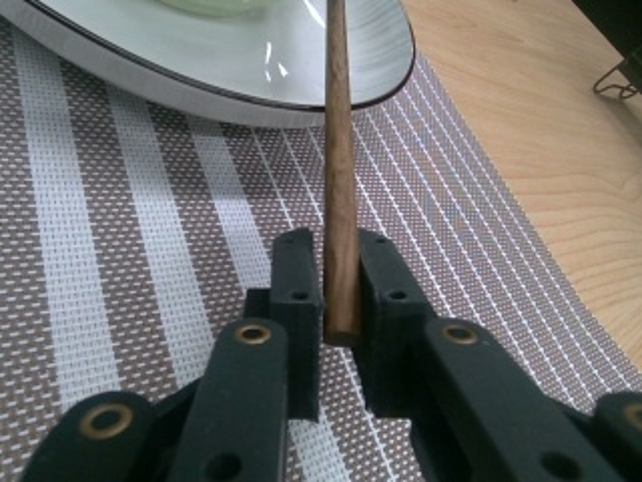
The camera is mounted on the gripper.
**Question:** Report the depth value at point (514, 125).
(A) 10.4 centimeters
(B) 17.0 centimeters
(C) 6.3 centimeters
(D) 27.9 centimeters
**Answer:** (D) 27.9 centimeters

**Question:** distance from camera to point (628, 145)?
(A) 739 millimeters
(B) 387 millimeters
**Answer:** (B) 387 millimeters

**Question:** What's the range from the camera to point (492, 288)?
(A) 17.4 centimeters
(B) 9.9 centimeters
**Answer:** (A) 17.4 centimeters

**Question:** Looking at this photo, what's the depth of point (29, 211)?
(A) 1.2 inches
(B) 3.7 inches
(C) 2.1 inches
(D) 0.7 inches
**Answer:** (B) 3.7 inches

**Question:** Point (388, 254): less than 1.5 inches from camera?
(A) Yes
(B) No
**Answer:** (B) No

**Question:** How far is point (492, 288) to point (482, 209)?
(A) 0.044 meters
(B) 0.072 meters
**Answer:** (A) 0.044 meters

